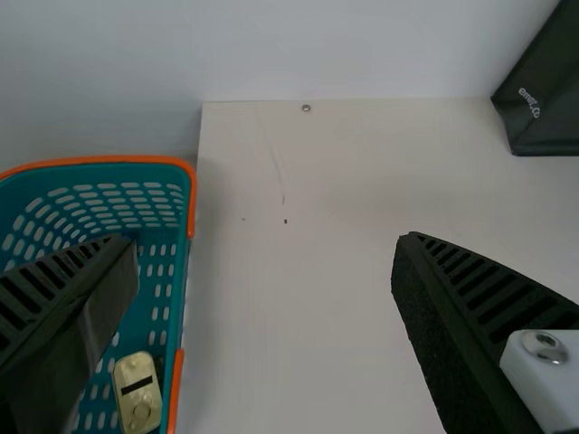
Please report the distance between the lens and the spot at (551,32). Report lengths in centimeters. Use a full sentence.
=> The estimated depth of the spot at (551,32) from the camera is 46.6 cm.
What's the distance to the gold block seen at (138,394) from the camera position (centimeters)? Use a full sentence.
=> From the lens, the gold block seen at (138,394) is about 46.5 cm away.
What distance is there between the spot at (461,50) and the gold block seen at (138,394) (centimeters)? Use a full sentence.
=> Going straight from the spot at (461,50) to the gold block seen at (138,394) covers 66.6 cm.
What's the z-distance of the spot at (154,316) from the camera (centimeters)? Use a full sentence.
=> Looking through the camera, the spot at (154,316) is about 55.9 cm away.
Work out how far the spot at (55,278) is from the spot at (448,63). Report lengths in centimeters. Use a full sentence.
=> The distance separating the spot at (55,278) and the spot at (448,63) is roughly 59.6 cm.
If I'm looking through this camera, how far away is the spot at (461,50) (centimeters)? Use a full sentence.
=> Seen from the camera, the spot at (461,50) lies at a depth of 51.8 cm.
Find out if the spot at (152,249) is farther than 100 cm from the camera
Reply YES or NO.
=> NO.
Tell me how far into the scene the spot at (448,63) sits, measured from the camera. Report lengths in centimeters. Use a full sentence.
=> The distance between the lens and the spot at (448,63) is 53.9 cm.
